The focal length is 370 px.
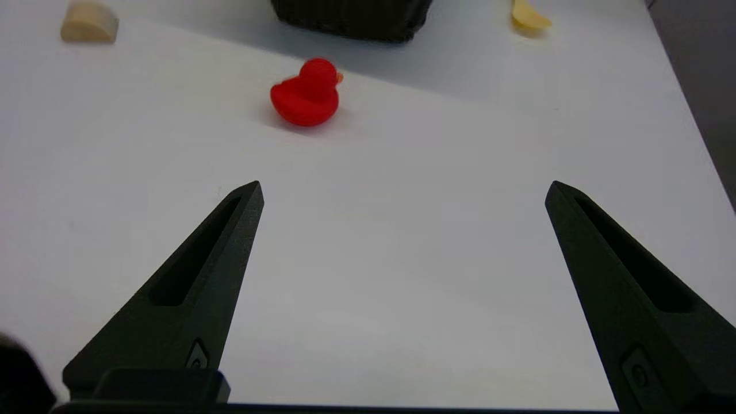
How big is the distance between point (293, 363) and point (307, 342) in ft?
0.04

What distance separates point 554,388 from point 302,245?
0.16 m

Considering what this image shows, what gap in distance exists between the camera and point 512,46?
0.39 metres

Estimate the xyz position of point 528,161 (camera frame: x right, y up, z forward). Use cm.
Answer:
(12.6, 3.8, 29.4)

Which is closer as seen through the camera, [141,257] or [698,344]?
[698,344]

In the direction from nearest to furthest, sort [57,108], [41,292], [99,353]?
[99,353]
[41,292]
[57,108]

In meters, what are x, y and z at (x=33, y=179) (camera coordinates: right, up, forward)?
(-0.200, 0.018, 0.219)

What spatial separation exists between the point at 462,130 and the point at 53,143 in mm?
286

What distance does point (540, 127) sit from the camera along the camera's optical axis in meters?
0.32

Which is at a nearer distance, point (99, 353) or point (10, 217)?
point (99, 353)

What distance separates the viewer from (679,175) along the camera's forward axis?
313mm

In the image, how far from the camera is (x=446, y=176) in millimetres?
271

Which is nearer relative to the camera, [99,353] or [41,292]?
[99,353]

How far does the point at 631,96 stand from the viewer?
370 mm

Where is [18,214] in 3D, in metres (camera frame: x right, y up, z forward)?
(-0.195, -0.003, 0.206)

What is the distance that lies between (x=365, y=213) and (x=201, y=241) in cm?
15.3

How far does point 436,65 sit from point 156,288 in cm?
32.7

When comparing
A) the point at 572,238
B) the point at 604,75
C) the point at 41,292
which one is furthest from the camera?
the point at 604,75

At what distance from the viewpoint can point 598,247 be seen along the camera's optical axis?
9.4cm

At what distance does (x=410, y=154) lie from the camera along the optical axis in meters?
0.28

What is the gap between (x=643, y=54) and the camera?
0.42m

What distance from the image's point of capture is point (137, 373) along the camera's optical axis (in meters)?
0.06

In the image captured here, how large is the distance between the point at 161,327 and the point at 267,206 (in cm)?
16.7
